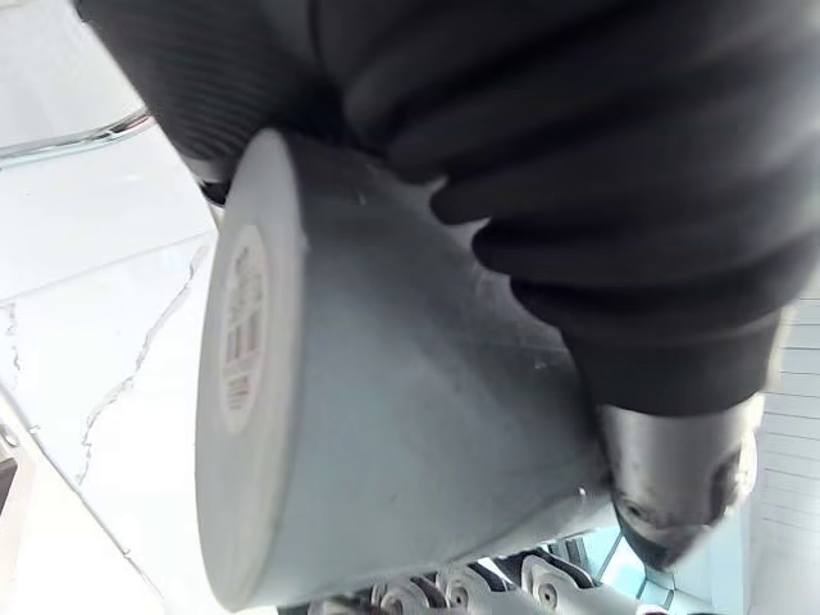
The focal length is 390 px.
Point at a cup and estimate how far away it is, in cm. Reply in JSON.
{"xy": [383, 422], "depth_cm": 6.5}
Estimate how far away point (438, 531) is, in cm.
7.2
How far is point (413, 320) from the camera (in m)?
0.069
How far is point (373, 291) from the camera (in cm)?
6.6
